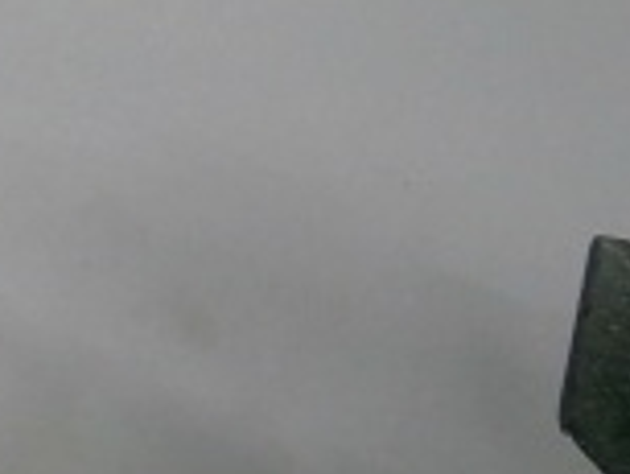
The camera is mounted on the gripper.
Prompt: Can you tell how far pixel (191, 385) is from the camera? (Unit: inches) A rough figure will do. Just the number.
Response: 5

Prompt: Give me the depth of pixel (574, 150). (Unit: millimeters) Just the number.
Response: 164

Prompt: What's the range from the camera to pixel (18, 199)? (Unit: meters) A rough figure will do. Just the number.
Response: 0.16

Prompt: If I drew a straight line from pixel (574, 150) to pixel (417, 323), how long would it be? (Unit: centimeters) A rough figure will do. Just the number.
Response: 4

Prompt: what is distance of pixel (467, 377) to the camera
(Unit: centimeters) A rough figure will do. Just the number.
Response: 14

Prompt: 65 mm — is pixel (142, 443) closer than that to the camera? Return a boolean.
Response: False

